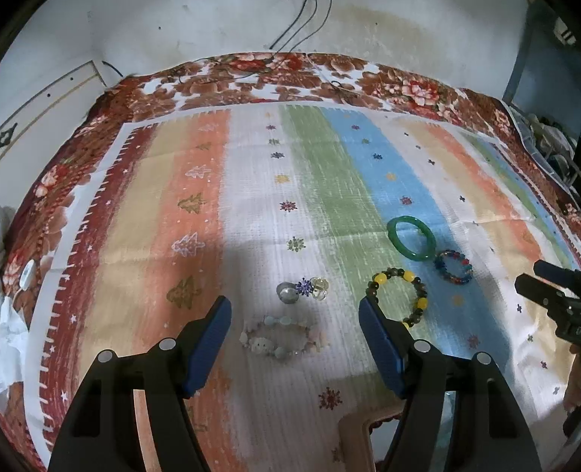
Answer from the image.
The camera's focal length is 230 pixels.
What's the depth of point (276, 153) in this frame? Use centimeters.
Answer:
38.4
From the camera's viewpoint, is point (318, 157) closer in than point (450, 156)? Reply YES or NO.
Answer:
YES
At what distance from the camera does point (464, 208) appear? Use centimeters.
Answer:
33.9
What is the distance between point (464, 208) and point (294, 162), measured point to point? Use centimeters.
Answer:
32.4
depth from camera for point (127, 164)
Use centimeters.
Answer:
36.8
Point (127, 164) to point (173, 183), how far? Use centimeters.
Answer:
16.2
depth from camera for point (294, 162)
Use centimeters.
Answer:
37.2
